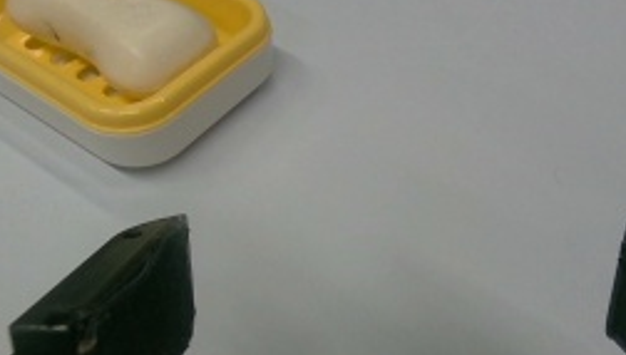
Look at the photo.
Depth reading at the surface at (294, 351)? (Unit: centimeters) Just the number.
18.2
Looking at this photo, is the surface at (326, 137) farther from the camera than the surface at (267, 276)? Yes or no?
yes
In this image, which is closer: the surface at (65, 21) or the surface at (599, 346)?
surface at (599, 346)
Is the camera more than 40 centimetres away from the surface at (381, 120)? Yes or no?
no
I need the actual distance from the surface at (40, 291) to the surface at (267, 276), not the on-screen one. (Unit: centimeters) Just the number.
8.0
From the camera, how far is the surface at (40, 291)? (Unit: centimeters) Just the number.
19.5
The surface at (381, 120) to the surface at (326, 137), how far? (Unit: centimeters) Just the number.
2.8
